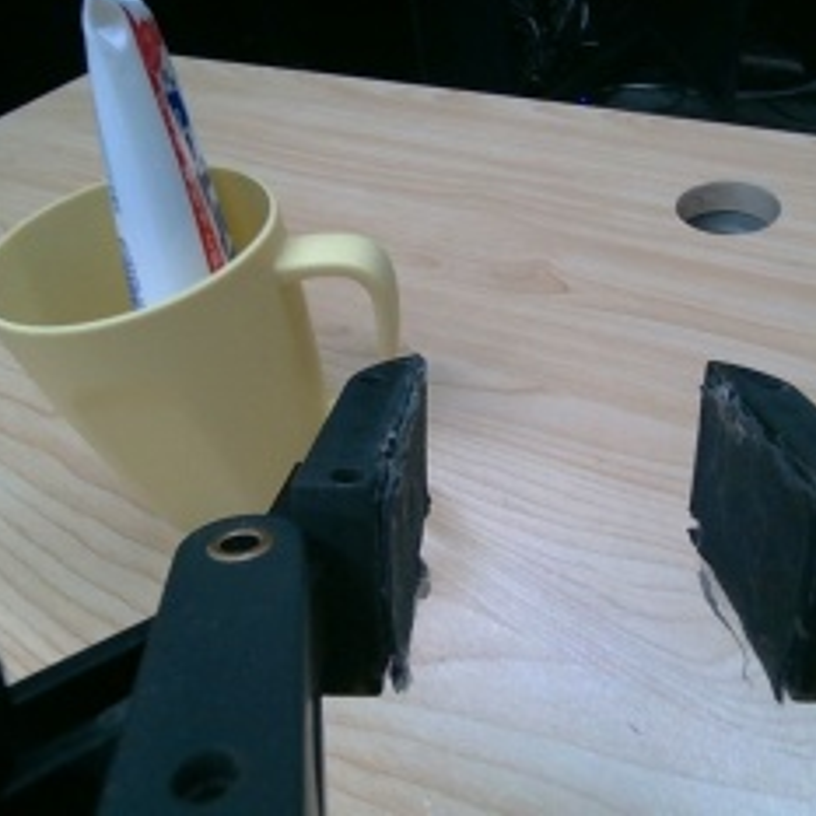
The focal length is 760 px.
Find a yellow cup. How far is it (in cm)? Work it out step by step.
Position in the image: (183, 379)
Edges: (77, 430), (282, 225)
Span in pixels = √((282 − 77)² + (430 − 225)²) = 290 px
Actual span ≈ 8.4 cm
Depth = focal length × actual span ÷ span in pixels = 760 × 8.4 ÷ 290 = 22.0 cm
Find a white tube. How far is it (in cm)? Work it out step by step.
Position in the image: (169, 211)
Edges: (102, 143), (191, 124)
Span in pixels = √((191 − 102)² + (143 − 124)²) = 91 px
Actual span ≈ 2.5 cm
Depth = focal length × actual span ÷ span in pixels = 760 × 2.5 ÷ 91 = 20.9 cm
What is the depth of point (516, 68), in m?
1.653
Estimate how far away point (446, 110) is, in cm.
49.1
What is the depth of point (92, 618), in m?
0.247
